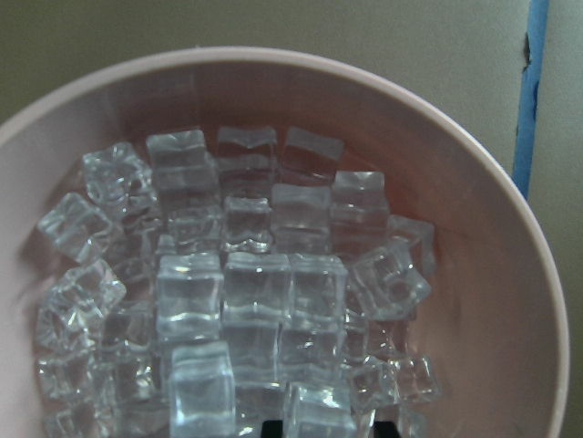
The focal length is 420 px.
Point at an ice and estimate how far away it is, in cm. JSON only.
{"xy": [79, 230], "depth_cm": 15.3}
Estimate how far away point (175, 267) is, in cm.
15.5
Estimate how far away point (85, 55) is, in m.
0.19
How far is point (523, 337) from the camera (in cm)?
14.4
